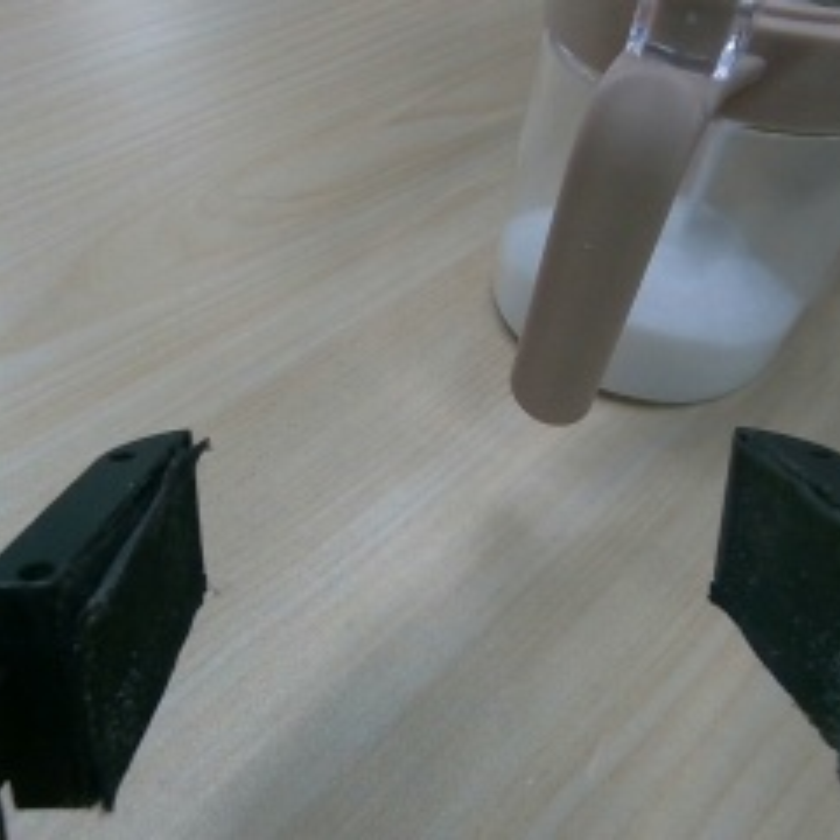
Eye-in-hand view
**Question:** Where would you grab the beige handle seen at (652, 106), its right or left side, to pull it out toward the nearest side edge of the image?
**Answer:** right

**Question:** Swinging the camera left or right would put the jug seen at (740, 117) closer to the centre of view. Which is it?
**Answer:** right

